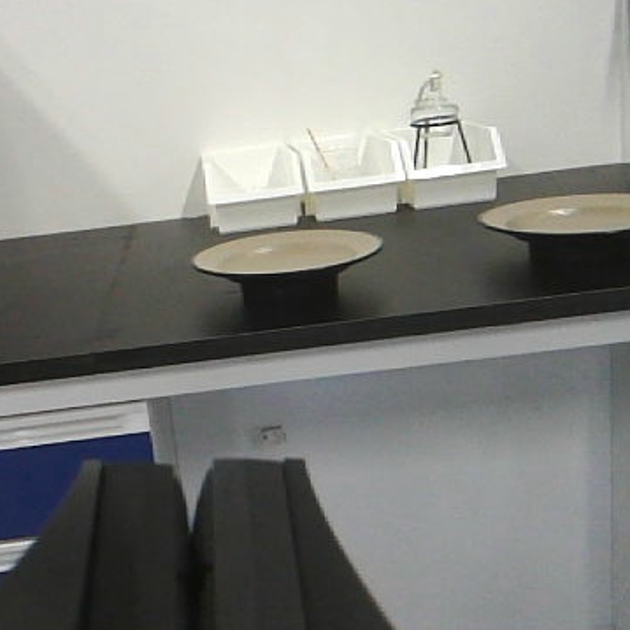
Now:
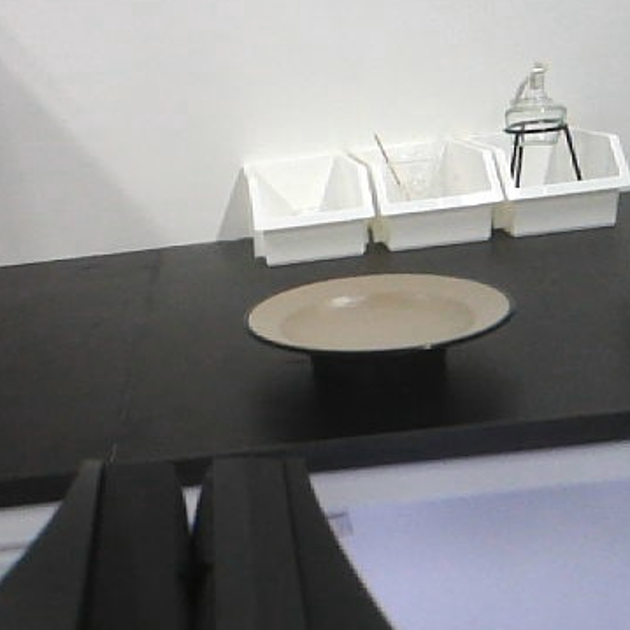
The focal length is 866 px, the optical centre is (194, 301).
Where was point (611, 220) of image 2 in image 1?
[492, 196]
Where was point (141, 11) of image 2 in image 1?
[116, 27]
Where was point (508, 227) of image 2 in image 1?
[411, 202]
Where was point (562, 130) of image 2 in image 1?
[455, 124]
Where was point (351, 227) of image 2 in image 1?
[287, 201]
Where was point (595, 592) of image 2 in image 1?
[480, 490]
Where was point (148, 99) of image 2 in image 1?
[122, 100]
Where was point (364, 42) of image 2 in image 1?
[299, 53]
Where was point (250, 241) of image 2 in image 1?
[207, 216]
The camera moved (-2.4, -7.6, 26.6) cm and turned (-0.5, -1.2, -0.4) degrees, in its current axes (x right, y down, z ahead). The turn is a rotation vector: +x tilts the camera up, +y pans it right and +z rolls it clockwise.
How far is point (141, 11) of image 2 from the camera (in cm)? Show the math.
In image 1: (116, 27)
Lens distortion: small
Without the rotation = (116, 27) rotated by (0.5, 1.2, 0.4) degrees = (136, 19)
Disparity in y = 19 − 11 = 8 px, too small to triangulate
Estimated depth ≈ 126.9 cm
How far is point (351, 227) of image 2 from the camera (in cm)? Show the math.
In image 1: (287, 201)
Lens distortion: small
Without the rotation = (287, 201) rotated by (0.5, 1.2, 0.4) degrees = (306, 194)
Disparity in x = 306 − 351 = -45 px
Pixels from centre = 306 − 194 = 112 px
Depth = (focal length × move right − pixels from centre × move ahead) ÷ disparity = (866 × (-2.4) − 112 × 26.6) ÷ (-45) = (-2078.4 − 2979.2) ÷ (-45) = -5057.6 ÷ (-45) = 112.4 cm
